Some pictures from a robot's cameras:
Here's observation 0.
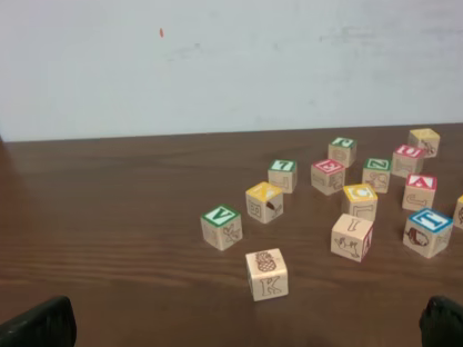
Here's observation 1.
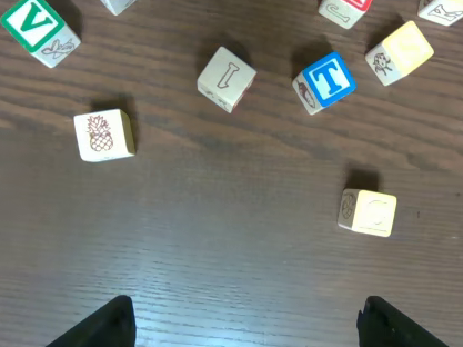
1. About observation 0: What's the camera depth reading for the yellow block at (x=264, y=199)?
Roughly 382 millimetres.
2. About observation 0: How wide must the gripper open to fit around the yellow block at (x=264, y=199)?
It measures about 40 millimetres.
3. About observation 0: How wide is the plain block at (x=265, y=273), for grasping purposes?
I'd put it at 31 millimetres.
